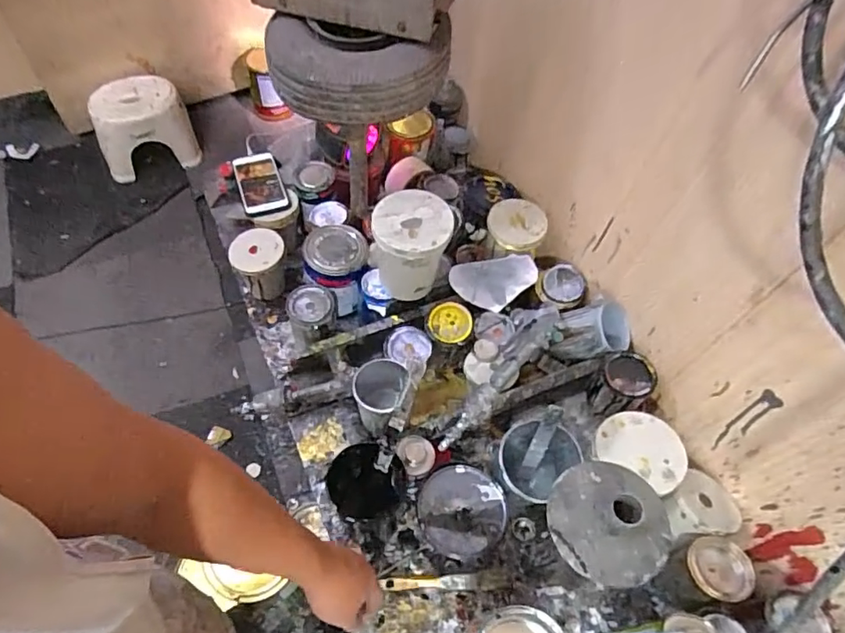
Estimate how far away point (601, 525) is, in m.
0.474
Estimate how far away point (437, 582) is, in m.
0.735
